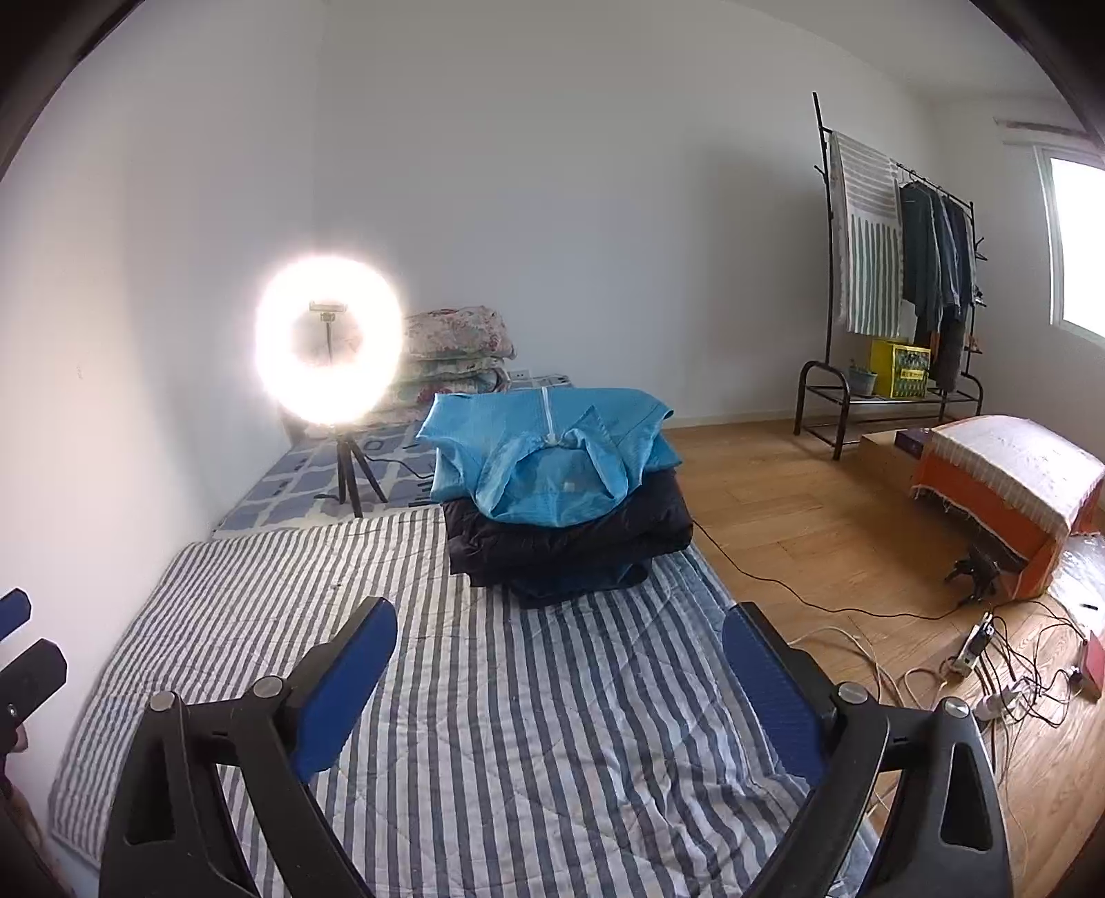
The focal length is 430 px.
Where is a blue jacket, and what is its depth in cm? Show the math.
Pixel: (552, 456)
Opposite edges: (436, 462), (675, 453)
Span in the image = √((675 − 436)² + (462 − 453)²) = 239 px
Real span ≈ 30.6 cm
Distance = focal length × real span ÷ span in the image = 430 × 30.6 ÷ 239 = 55.1 cm
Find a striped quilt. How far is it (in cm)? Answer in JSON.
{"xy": [525, 725], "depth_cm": 35.3}
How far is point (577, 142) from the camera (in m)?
1.375
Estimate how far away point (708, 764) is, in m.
0.281
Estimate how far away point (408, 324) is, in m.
1.227
